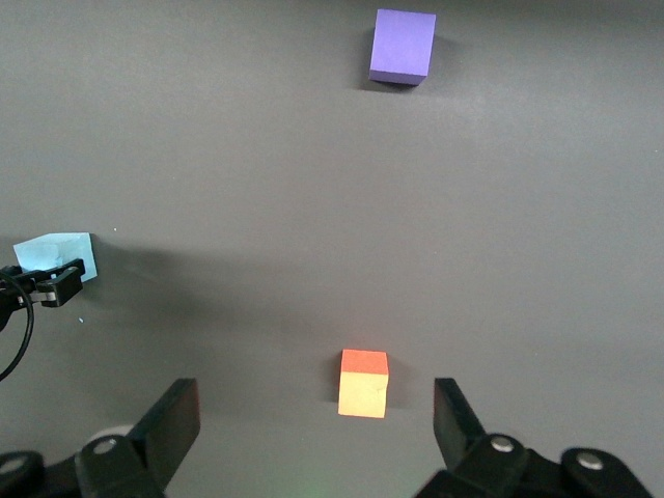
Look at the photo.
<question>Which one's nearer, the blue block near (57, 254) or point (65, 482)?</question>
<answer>Point (65, 482) is closest.</answer>
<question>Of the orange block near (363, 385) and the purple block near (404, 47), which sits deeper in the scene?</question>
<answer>The orange block sits farther back.</answer>
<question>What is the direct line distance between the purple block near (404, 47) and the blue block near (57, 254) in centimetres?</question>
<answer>Around 47.4 cm.</answer>
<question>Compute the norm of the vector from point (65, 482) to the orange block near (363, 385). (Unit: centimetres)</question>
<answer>roughly 43.3 cm</answer>
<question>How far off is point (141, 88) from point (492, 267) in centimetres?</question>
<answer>That's roughly 50.0 cm.</answer>
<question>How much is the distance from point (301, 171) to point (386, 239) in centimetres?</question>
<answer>~13.9 cm</answer>
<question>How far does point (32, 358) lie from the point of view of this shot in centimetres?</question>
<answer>The camera is 60.0 cm from point (32, 358).</answer>
